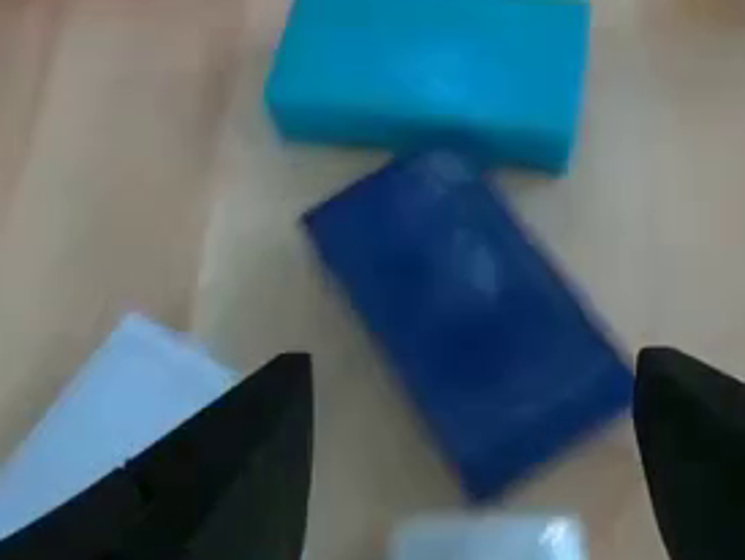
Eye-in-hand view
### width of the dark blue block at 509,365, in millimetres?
32 millimetres, roughly.

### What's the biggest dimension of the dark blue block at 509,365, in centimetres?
About 6 centimetres, I think.

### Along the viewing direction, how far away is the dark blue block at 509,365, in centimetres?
Its depth is about 15 centimetres.

